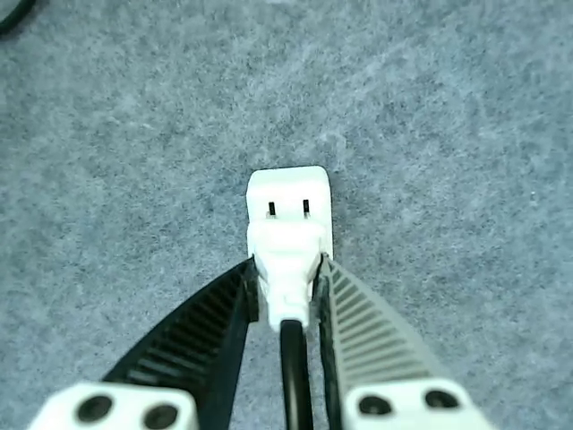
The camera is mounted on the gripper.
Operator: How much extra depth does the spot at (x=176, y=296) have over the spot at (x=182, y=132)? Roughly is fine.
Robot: Something like 3 cm.
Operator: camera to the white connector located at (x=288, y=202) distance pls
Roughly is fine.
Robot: 14 cm or so.
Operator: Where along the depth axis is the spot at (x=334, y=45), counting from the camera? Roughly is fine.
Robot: Depth: 14 cm.
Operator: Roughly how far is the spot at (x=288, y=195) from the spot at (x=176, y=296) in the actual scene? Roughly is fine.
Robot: Best guess: 8 cm.
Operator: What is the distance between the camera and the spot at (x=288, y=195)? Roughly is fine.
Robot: Maybe 14 cm.
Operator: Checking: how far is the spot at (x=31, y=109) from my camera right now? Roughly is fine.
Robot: Its depth is about 15 cm.
